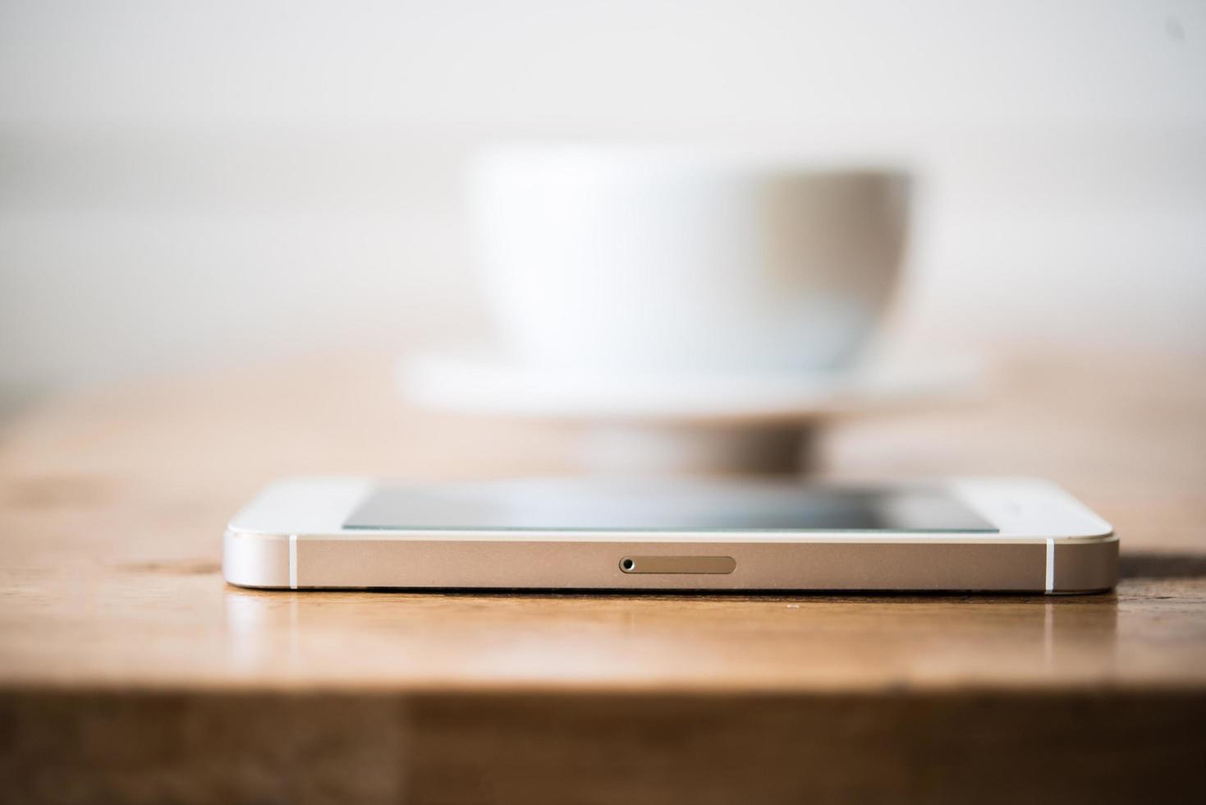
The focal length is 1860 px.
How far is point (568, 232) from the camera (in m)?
0.399
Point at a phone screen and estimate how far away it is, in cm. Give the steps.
Position in the image: (662, 509)
Edges: (359, 509), (995, 529)
Size in pixels = √((995 − 359)² + (529 − 509)²) = 636 px
Actual size ≈ 10.1 cm
Depth = focal length × actual size / size in pixels = 1860 × 10.1 / 636 = 29.5 cm
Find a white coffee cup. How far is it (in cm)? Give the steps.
Position in the image: (683, 257)
Edges: (476, 250), (896, 268)
Size in pixels = √((896 − 476)² + (268 − 250)²) = 420 px
Actual size ≈ 9.0 cm
Depth = focal length × actual size / size in pixels = 1860 × 9.0 / 420 = 39.9 cm
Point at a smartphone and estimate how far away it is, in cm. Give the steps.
Position in the image: (668, 539)
Edges: (228, 532), (1115, 539)
Size in pixels = √((1115 − 228)² + (539 − 532)²) = 887 px
Actual size ≈ 13.1 cm
Depth = focal length × actual size / size in pixels = 1860 × 13.1 / 887 = 27.5 cm
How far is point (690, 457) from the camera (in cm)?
38.9
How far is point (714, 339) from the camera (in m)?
0.398
